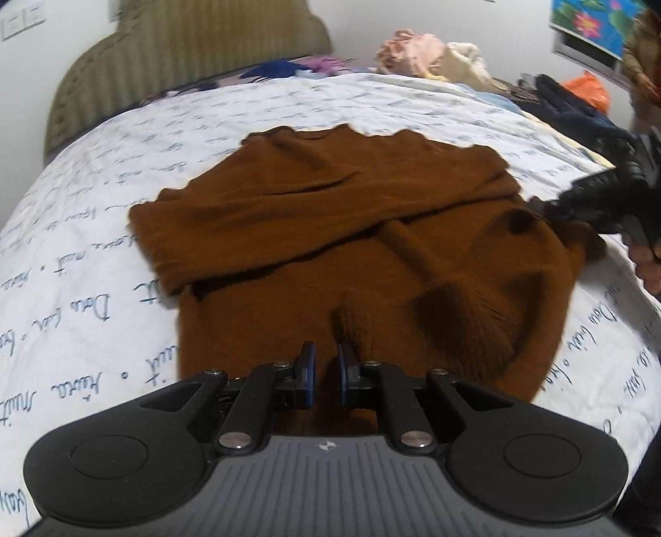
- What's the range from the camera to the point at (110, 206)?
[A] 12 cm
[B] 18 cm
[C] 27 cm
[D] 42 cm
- C
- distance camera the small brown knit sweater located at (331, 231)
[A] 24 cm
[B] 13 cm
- A
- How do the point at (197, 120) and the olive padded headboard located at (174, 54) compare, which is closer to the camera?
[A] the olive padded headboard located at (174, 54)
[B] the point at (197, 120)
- B
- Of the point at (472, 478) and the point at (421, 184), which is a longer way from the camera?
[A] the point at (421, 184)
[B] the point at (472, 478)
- A
